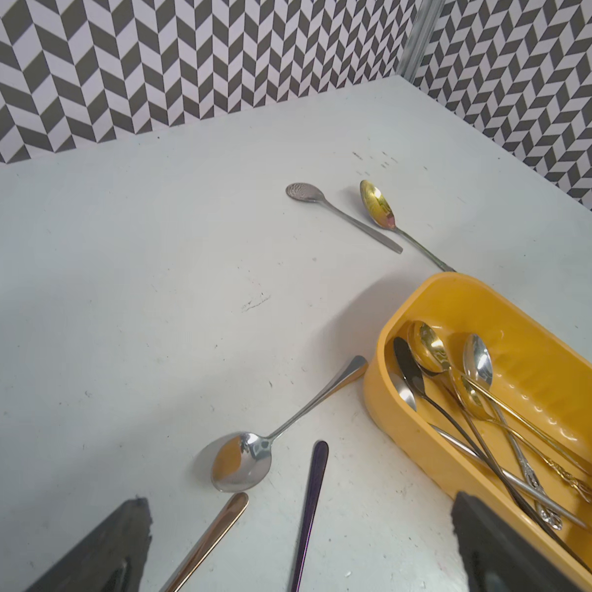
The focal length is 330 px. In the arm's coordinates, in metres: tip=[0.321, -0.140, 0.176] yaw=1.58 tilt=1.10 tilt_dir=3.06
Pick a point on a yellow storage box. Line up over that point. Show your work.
Yellow storage box: at (379, 411)
Going straight down, the gripper lands at: (245, 544)
Gap right in the picture ≈ 0.100 m
Gap up in the picture ≈ 0.084 m
Picture right, in the arm's axes = (cos(yaw), sin(yaw)) = (cos(1.58), sin(1.58)) = (-0.009, 1.000)
Picture up, in the arm's axes = (-sin(yaw), cos(yaw)) = (-1.000, -0.009)
Move = gap right * picture right + gap up * picture up = 0.100 * (-0.009, 1.000) + 0.084 * (-1.000, -0.009) = (-0.085, 0.099) m
New position = tip + move = (0.321, -0.140) + (-0.085, 0.099) = (0.236, -0.041) m
Distance to move = sqrt((-0.085)^2 + 0.099^2) = 0.130 m
Already lined up (within 0.02 m)? 0.130 >= 0.02, so no
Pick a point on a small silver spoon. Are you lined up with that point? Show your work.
Small silver spoon: at (342, 215)
Going straight down, the gripper lands at: (245, 544)
Gap right in the picture ≈ 0.104 m
Gap up in the picture ≈ 0.342 m
Picture right, in the arm's axes = (cos(yaw), sin(yaw)) = (cos(1.58), sin(1.58)) = (-0.009, 1.000)
Picture up, in the arm's axes = (-sin(yaw), cos(yaw)) = (-1.000, -0.009)
Move = gap right * picture right + gap up * picture up = 0.104 * (-0.009, 1.000) + 0.342 * (-1.000, -0.009) = (-0.343, 0.101) m
New position = tip + move = (0.321, -0.140) + (-0.343, 0.101) = (-0.022, -0.039) m
Distance to move = sqrt((-0.343)^2 + 0.101^2) = 0.358 m
Lined up (within 0.02 m)? 0.358 >= 0.02, so no
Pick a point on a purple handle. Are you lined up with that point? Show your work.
Purple handle: at (310, 513)
Going straight down, the gripper lands at: (245, 544)
Gap right in the picture ≈ 0.046 m
Gap up in the picture ≈ 0.019 m
Picture right, in the arm's axes = (cos(yaw), sin(yaw)) = (cos(1.58), sin(1.58)) = (-0.009, 1.000)
Picture up, in the arm's axes = (-sin(yaw), cos(yaw)) = (-1.000, -0.009)
Move = gap right * picture right + gap up * picture up = 0.046 * (-0.009, 1.000) + 0.019 * (-1.000, -0.009) = (-0.019, 0.046) m
New position = tip + move = (0.321, -0.140) + (-0.019, 0.046) = (0.302, -0.094) m
Distance to move = sqrt((-0.019)^2 + 0.046^2) = 0.050 m
Lined up (within 0.02 m)? 0.050 >= 0.02, so no
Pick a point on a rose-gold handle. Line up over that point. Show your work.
Rose-gold handle: at (212, 537)
Going straight down, the gripper lands at: (245, 544)
Gap right in the picture ≈ -0.023 m
Gap up in the picture ≈ 0.003 m
Picture right, in the arm's axes = (cos(yaw), sin(yaw)) = (cos(1.58), sin(1.58)) = (-0.009, 1.000)
Picture up, in the arm's axes = (-sin(yaw), cos(yaw)) = (-1.000, -0.009)
Move = gap right * picture right + gap up * picture up = -0.023 * (-0.009, 1.000) + 0.003 * (-1.000, -0.009) = (-0.003, -0.023) m
New position = tip + move = (0.321, -0.140) + (-0.003, -0.023) = (0.318, -0.163) m
Distance to move = sqrt((-0.003)^2 + (-0.023)^2) = 0.023 m
Already lined up (within 0.02 m)? 0.023 >= 0.02, so no
